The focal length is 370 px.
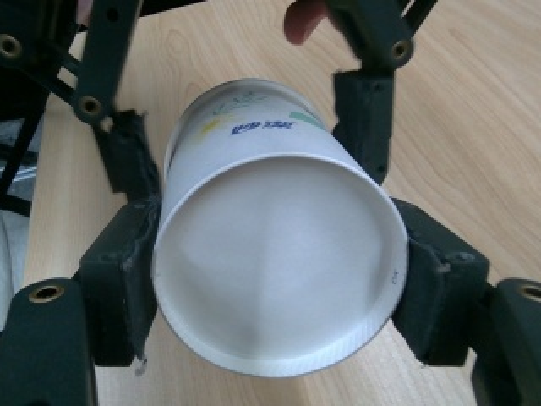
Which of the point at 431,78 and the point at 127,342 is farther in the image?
the point at 431,78

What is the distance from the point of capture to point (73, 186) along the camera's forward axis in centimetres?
23.7

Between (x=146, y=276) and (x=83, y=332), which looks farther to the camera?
(x=146, y=276)

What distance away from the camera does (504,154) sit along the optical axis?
0.235 m

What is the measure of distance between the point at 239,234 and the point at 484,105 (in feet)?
0.825

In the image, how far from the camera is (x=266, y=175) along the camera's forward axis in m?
0.070

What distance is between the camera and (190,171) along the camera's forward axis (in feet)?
0.247

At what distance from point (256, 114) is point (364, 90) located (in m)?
0.046

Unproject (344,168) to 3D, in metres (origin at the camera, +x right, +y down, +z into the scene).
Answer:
(0.013, -0.006, 0.070)

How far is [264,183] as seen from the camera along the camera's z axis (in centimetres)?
7.1

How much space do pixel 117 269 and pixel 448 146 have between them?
23.0 centimetres

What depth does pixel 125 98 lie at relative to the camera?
0.291 metres

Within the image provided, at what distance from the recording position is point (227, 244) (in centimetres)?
7.5

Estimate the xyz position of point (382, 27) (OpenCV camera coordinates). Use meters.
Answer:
(0.032, -0.050, 0.108)

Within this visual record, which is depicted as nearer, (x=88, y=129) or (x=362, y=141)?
(x=362, y=141)

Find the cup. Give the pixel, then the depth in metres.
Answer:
(276, 261), 0.077 metres

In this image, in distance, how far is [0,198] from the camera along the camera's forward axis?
0.293 meters

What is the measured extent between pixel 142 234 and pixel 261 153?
31 millimetres
